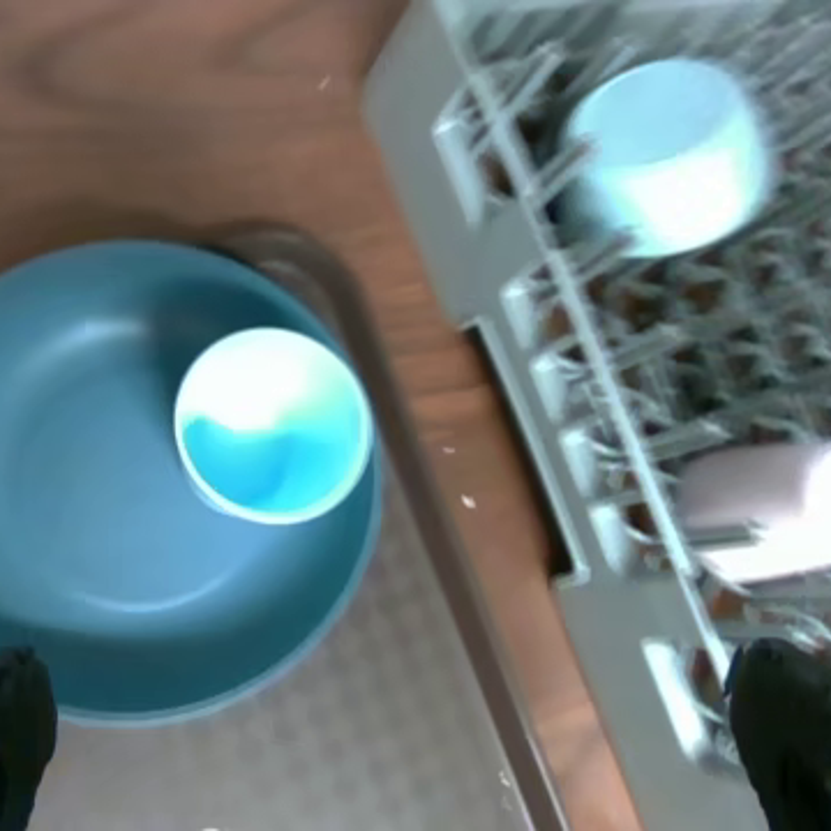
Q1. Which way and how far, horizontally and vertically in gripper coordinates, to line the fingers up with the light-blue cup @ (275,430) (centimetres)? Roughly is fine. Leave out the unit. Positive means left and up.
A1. (+5, -8)

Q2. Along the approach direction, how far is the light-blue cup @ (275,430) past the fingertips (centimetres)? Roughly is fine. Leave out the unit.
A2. 23

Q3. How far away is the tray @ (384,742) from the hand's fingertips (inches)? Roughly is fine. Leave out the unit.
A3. 12

